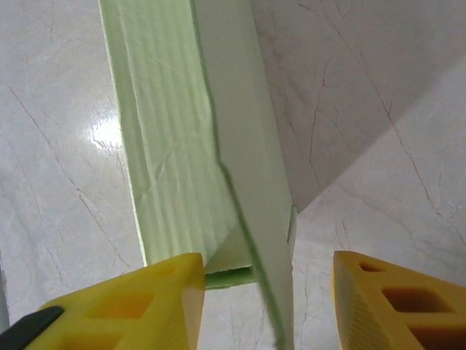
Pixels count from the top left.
Does the direction the gripper faces take it within 31 mm of the paper box near (x=206, y=110)?
Answer: no
In gripper-forward terms, how far away is the paper box near (x=206, y=110) from the tips (mm)?
Answer: approx. 22 mm
